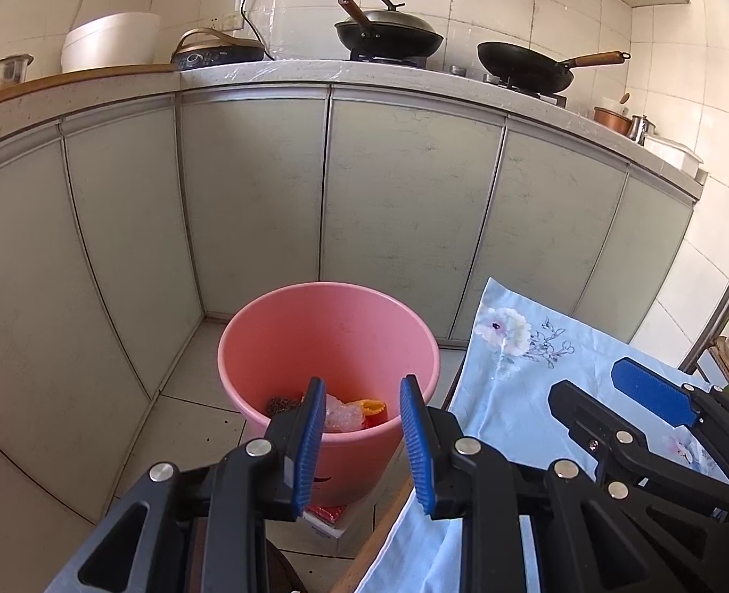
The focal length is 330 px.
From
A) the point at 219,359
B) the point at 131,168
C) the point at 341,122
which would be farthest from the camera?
the point at 341,122

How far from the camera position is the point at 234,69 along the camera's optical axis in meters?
0.55

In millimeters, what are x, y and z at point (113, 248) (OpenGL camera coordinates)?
(-489, 97, -500)

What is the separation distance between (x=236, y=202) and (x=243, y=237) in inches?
3.81

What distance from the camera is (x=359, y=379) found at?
0.46 metres

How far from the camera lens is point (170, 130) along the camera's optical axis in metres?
0.61

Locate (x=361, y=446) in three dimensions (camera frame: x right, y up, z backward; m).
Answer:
(-0.003, -0.122, -0.248)

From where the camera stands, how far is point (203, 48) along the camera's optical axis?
0.60 meters

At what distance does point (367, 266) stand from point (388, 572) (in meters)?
0.74

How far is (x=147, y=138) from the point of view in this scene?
0.54 m

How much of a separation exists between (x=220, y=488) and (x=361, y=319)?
14.24 inches

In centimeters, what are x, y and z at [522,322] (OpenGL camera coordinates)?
(20.5, -3.3, -39.0)

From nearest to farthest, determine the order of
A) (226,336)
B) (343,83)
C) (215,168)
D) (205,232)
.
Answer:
(226,336) < (343,83) < (215,168) < (205,232)

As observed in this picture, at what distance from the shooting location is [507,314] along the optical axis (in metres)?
0.40

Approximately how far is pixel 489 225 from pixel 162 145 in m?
0.81

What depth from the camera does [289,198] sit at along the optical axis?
0.75 m

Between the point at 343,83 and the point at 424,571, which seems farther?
the point at 343,83

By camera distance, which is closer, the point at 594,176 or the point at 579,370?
the point at 579,370

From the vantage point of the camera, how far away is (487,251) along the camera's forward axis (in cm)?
80.5

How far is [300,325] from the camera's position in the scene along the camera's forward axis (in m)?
0.42

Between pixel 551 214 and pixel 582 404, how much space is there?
2.548 feet

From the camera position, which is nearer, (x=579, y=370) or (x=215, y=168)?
(x=579, y=370)

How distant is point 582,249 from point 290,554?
1.04 m
